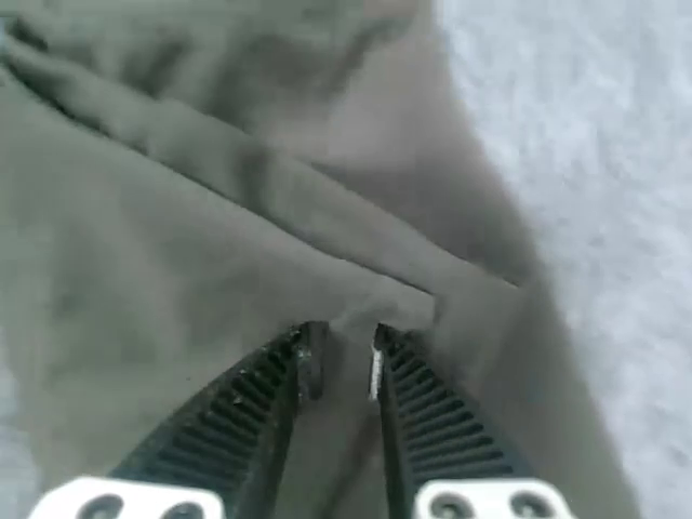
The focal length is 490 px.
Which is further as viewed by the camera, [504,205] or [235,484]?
[504,205]

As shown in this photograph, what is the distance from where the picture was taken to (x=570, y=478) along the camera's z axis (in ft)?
0.469

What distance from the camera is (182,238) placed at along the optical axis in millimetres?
123

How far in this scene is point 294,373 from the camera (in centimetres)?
11.6

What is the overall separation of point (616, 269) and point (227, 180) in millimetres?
116

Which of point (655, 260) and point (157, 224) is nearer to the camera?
point (157, 224)

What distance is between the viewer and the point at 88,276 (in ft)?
0.395

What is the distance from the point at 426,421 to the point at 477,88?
9.0 cm

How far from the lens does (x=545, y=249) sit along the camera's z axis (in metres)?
0.142

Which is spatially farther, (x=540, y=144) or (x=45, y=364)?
(x=540, y=144)

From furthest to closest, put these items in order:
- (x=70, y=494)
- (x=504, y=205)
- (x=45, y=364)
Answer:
(x=504, y=205), (x=45, y=364), (x=70, y=494)

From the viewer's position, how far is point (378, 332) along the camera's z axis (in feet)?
0.421

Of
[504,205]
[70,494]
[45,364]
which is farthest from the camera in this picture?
[504,205]

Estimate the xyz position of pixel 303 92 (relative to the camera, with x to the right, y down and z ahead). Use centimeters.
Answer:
(-1.3, -4.3, 12.6)

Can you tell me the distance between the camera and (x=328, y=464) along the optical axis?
12.9 centimetres

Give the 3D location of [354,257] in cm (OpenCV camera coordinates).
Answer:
(0.0, -0.1, 13.0)

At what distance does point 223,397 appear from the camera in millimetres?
99

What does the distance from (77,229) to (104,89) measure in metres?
0.035

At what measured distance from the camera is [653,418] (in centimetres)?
15.3

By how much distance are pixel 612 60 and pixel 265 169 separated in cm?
10.5

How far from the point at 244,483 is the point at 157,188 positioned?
75mm

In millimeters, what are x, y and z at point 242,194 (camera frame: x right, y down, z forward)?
(-29, -17, 126)

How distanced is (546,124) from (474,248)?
0.041 meters
